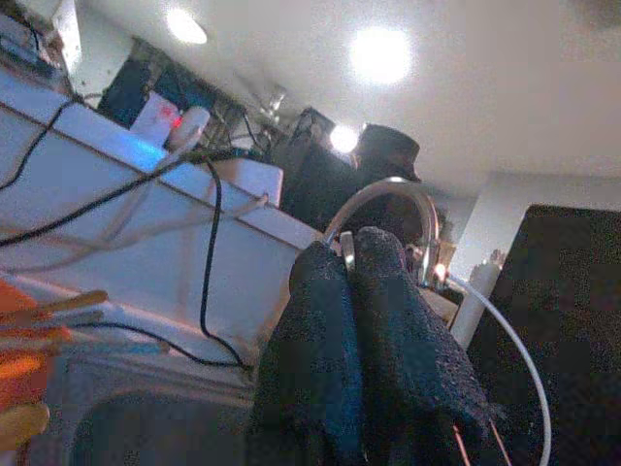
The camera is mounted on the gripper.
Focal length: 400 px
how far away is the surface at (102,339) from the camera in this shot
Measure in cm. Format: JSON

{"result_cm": 45.5}

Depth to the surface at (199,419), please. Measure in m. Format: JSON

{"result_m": 0.456}

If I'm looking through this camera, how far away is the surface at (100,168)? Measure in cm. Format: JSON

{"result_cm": 43.2}

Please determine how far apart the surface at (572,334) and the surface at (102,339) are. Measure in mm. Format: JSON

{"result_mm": 597}

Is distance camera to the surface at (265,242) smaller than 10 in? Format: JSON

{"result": false}

